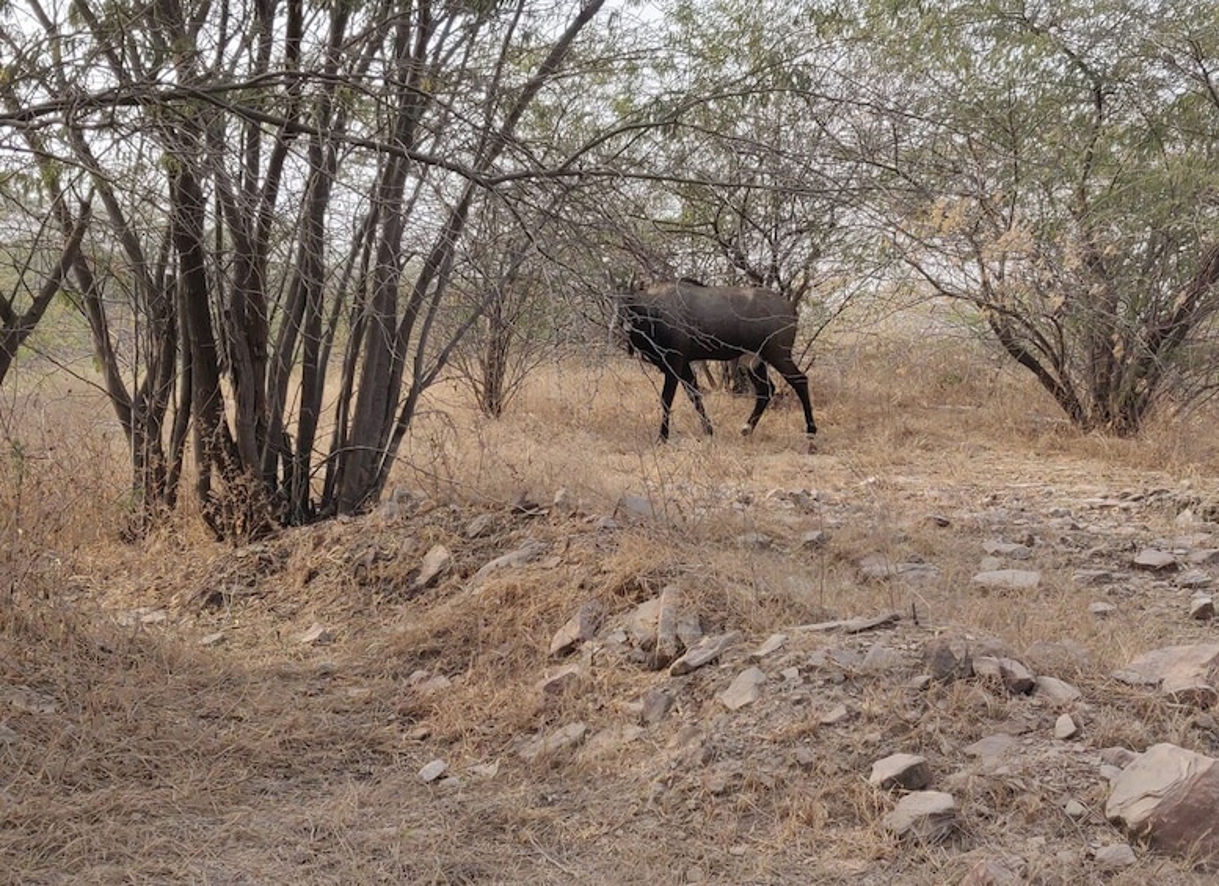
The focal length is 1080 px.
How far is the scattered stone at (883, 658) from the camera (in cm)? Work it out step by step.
Opposite edges: (862, 660), (902, 660)
True size: about 12.8 cm
Size in the image = 902 - 862 = 40 px
Depth = focal length * true size / size in the image = 1080 * 12.8 / 40 = 345.6 cm
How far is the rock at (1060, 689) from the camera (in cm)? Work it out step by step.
Opposite edges: (1035, 679), (1079, 701)
True size: about 15.0 cm
Size in the image = sqrt((1079 - 1035)^2 + (701 - 679)^2) = 49 px
Depth = focal length * true size / size in the image = 1080 * 15.0 / 49 = 330.6 cm
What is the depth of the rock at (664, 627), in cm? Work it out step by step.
Opposite edges: (673, 584), (665, 666)
True size: about 29.9 cm
Size in the image = sqrt((673 - 665)^2 + (666 - 584)^2) = 82 px
Depth = focal length * true size / size in the image = 1080 * 29.9 / 82 = 393.8 cm
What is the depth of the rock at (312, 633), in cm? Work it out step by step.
Opposite edges: (298, 638), (331, 631)
True size: about 14.8 cm
Size in the image = sqrt((331 - 298)^2 + (638 - 631)^2) = 34 px
Depth = focal length * true size / size in the image = 1080 * 14.8 / 34 = 470.1 cm
